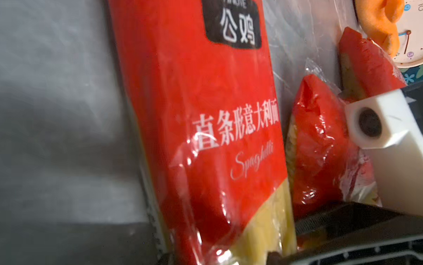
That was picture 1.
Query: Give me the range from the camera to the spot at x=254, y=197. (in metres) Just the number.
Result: 0.105
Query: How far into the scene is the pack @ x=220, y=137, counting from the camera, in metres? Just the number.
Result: 0.091
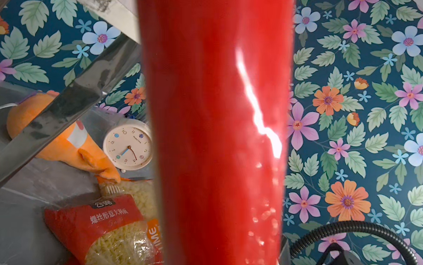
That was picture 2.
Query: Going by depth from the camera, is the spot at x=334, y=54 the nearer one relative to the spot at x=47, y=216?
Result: No.
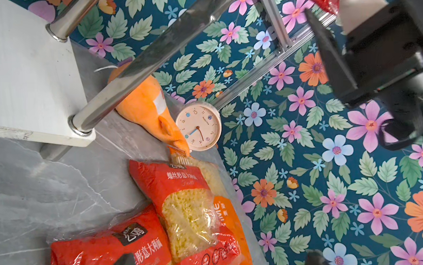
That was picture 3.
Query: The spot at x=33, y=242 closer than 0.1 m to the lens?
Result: No.
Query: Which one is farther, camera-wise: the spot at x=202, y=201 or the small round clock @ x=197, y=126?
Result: small round clock @ x=197, y=126
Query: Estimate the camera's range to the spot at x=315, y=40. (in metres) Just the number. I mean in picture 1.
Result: 0.246
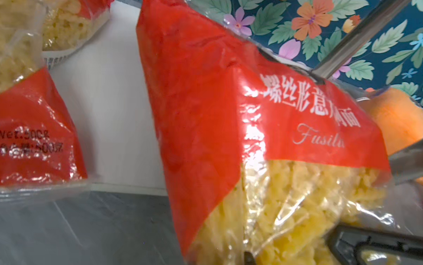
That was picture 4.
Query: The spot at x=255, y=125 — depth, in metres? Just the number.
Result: 0.097
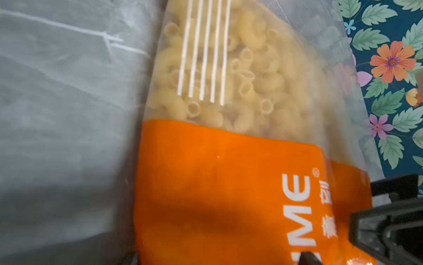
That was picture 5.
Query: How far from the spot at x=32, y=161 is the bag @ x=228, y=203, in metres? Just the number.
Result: 0.077
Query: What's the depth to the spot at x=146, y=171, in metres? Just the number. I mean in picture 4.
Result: 0.190
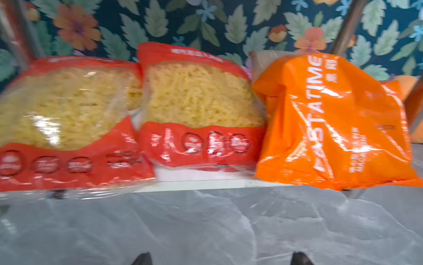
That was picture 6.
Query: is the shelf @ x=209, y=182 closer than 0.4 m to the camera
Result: Yes.
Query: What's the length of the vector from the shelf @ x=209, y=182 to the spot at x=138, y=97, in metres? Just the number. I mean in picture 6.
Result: 0.122
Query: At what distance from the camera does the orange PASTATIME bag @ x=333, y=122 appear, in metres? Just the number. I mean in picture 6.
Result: 0.240
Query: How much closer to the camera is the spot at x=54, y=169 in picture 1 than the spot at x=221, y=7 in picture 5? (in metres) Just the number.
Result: 0.071
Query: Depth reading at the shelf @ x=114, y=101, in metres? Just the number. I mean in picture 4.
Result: 0.209
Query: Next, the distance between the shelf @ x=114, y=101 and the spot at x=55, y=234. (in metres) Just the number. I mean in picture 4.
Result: 0.115
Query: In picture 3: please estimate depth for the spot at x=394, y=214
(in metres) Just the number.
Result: 0.606
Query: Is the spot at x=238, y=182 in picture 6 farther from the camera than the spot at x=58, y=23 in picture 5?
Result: Yes.
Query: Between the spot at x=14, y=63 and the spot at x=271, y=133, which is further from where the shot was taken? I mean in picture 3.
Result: spot at x=271, y=133
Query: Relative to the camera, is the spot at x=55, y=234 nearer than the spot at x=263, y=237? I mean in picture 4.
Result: No.
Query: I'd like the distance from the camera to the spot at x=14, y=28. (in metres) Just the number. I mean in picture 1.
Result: 0.071
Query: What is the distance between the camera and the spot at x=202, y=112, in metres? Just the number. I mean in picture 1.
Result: 0.087
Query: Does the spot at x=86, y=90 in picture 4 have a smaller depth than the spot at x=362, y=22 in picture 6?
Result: Yes.
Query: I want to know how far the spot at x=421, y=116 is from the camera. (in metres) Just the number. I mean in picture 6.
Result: 0.230
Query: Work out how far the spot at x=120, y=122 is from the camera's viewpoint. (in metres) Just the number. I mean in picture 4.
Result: 0.202
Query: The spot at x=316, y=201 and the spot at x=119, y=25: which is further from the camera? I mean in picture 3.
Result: spot at x=316, y=201
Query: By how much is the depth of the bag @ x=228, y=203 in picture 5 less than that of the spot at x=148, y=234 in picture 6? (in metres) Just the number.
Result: 0.173
